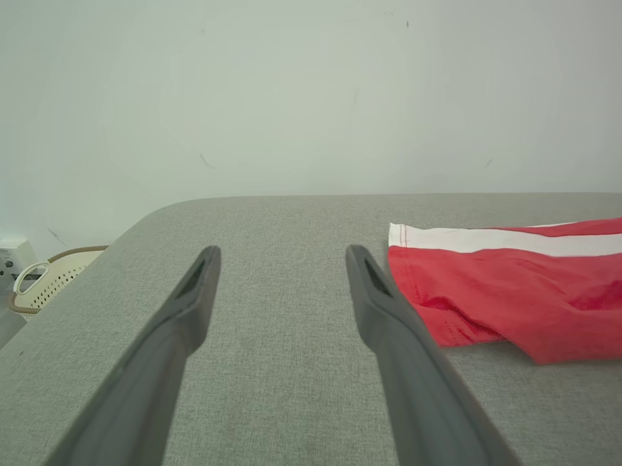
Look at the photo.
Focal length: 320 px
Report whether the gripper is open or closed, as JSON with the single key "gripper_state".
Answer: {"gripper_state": "open"}
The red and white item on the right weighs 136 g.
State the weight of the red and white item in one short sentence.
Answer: The red and white item weighs 136 g.
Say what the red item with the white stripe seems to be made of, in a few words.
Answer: Soft woven fabric
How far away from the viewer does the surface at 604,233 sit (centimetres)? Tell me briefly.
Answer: It's about 30.8 centimetres away.
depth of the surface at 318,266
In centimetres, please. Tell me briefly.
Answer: Somewhere near 31.2 centimetres.
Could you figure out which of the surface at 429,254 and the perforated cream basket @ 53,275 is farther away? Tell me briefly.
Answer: The farther one is the perforated cream basket @ 53,275.
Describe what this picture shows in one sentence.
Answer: Two grey gripper fingers reach over a grey surface with a red and white cloth on the right, a cream basket at the far left and a pale wall behind.
